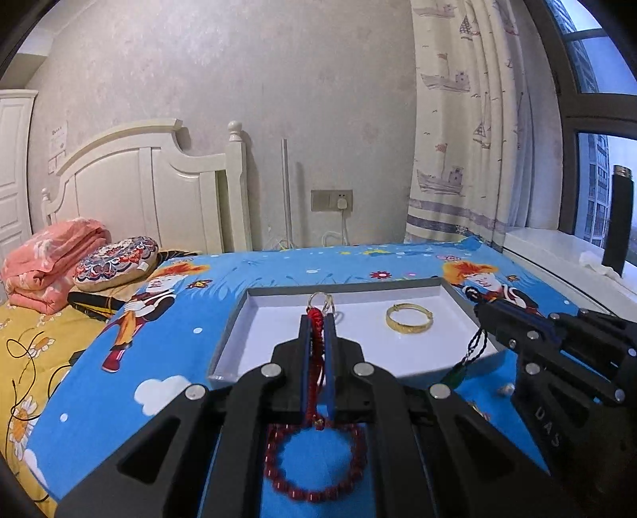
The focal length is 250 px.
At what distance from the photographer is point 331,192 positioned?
1.002 meters

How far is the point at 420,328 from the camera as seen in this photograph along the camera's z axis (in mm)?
270

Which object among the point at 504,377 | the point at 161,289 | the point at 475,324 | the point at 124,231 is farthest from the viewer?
the point at 124,231

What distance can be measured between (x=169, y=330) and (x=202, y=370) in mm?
104

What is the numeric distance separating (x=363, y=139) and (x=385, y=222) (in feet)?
1.254

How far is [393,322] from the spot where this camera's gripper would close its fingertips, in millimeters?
184

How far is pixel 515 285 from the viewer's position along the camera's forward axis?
364 millimetres

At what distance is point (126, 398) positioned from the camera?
16.6 centimetres

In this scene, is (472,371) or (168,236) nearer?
(472,371)

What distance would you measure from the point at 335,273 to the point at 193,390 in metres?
0.393

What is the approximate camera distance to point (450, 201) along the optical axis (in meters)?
0.702

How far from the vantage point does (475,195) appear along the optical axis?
61.3 cm

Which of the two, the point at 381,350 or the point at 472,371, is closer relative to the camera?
the point at 472,371

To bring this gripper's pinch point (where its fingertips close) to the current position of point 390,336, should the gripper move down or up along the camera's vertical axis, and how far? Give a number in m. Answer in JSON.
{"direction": "down", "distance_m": 0.052}

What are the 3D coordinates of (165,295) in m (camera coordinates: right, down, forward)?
(-0.267, 0.058, 0.368)

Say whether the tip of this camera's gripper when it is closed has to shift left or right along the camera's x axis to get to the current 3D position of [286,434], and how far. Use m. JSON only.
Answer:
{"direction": "left", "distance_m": 0.025}

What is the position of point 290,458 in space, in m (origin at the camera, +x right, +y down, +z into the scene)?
(-0.021, 0.146, 0.139)

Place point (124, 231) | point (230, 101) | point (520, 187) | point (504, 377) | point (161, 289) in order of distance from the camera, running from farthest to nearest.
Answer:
point (124, 231) > point (230, 101) > point (520, 187) > point (161, 289) > point (504, 377)

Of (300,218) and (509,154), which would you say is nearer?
(509,154)

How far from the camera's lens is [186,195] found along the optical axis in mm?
918

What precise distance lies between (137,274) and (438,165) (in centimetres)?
102.4

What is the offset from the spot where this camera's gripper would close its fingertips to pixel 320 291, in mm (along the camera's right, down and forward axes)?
(4, 5, 206)

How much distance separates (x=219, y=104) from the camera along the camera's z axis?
835mm

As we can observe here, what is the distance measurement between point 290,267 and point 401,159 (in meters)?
0.791

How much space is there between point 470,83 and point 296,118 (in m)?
0.684

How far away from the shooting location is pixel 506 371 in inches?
7.49

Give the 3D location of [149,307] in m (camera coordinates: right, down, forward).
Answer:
(-0.276, 0.075, 0.331)
